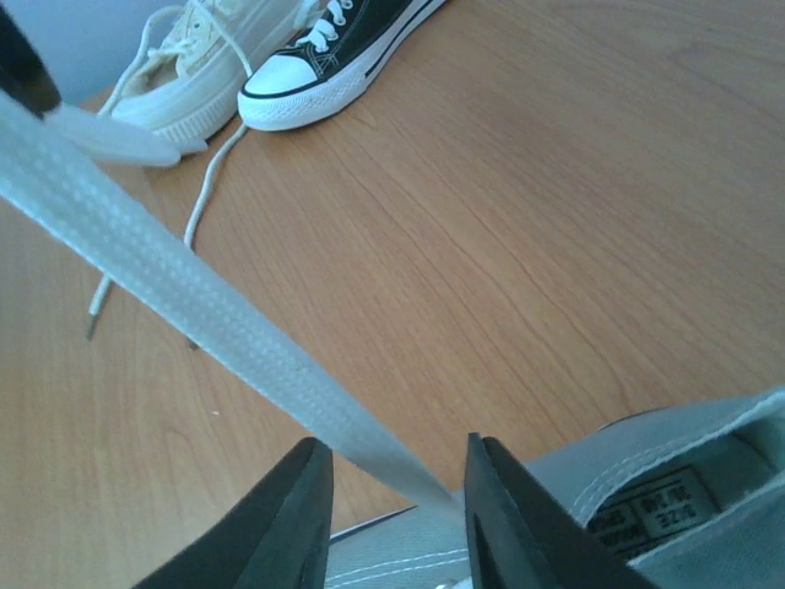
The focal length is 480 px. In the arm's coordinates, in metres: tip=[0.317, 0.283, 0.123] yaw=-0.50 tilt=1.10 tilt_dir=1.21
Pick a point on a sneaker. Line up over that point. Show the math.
Sneaker: pixel (317, 74)
Spot straight below the gripper: (398, 464)
Offset right in the picture ≈ -0.082 m
Offset up in the picture ≈ 0.303 m
Picture right, in the arm's axes = (cos(yaw), sin(yaw)) = (cos(-0.50), sin(-0.50)) = (0.878, -0.479)
Picture up, in the arm's axes = (-sin(yaw), cos(yaw)) = (0.479, 0.878)
Move = offset right × picture right + offset up × picture up = -0.082 × (0.878, -0.479) + 0.303 × (0.479, 0.878) = (0.073, 0.305) m
Target = tip + move = (0.317, 0.283) + (0.073, 0.305) = (0.390, 0.588) m
Distance to move = √(0.073² + 0.305²) = 0.314 m
Lined up before the move (within 0.02 m)? 0.314 ≥ 0.02, so no
